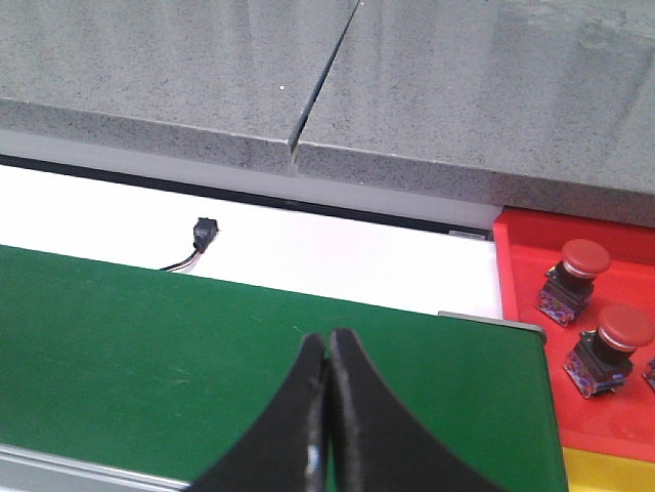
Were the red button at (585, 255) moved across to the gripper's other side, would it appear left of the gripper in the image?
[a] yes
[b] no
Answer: a
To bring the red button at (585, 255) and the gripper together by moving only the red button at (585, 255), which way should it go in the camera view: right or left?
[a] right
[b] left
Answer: b
